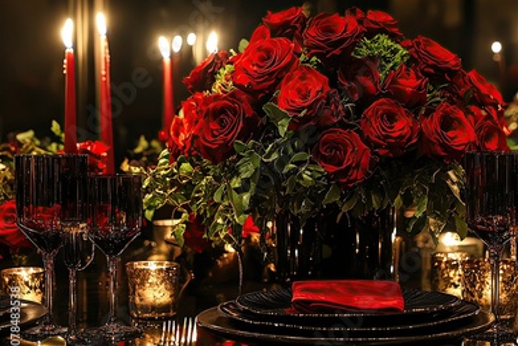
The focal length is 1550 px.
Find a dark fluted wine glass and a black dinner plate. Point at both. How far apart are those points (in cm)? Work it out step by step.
Dark fluted wine glass: at (47, 215), depth ≈ 180.6 cm
Black dinner plate: at (337, 336), depth ≈ 168.4 cm
Gap in the image plane ≈ 36.1 cm
Depth gap = 180.6 - 168.4 = 12.2 cm
Straight-line distance = sqrt(gap in the image plane^2 + depth gap^2) = sqrt(36.1^2 + 12.2^2) = 38.1 cm
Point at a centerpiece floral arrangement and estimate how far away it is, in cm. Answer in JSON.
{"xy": [325, 126], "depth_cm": 187.3}
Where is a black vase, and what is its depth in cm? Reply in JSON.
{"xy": [335, 245], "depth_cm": 194.9}
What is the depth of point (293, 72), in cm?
186.8
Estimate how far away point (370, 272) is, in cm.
195.1
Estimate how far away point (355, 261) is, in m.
1.950
